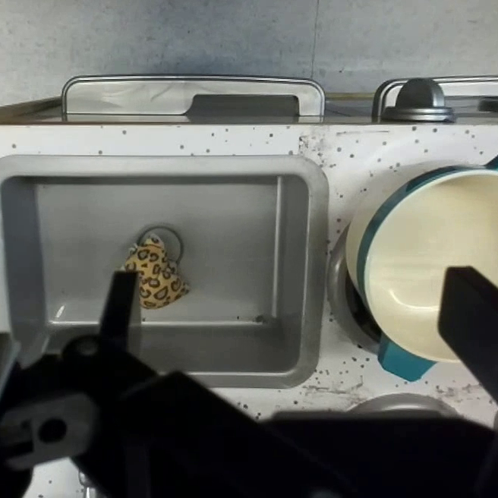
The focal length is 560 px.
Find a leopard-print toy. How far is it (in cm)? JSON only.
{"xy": [156, 273], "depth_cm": 47.8}
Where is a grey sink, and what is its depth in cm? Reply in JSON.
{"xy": [154, 166], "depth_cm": 41.9}
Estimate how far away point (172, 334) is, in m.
0.525
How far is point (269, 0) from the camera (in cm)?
95.1
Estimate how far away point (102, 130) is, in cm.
41.1
